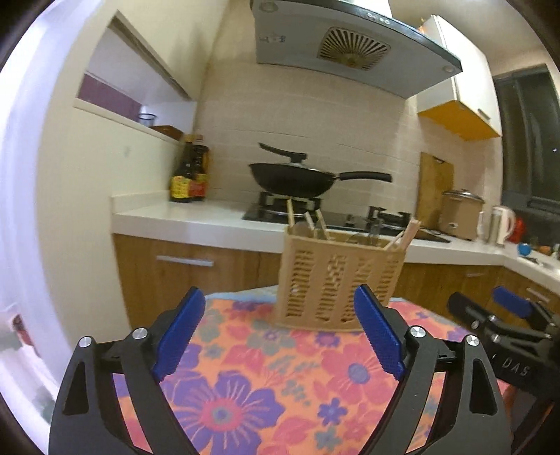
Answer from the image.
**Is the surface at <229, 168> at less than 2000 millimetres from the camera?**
yep

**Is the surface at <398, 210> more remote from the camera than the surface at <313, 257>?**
yep

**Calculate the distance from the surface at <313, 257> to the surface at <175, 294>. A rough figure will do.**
about 409 millimetres

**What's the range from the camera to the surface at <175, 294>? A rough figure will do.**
about 504 millimetres

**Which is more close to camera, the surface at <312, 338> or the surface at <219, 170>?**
the surface at <312, 338>

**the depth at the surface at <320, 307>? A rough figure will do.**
about 304 millimetres

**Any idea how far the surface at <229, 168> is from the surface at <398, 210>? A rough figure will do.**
about 956 millimetres

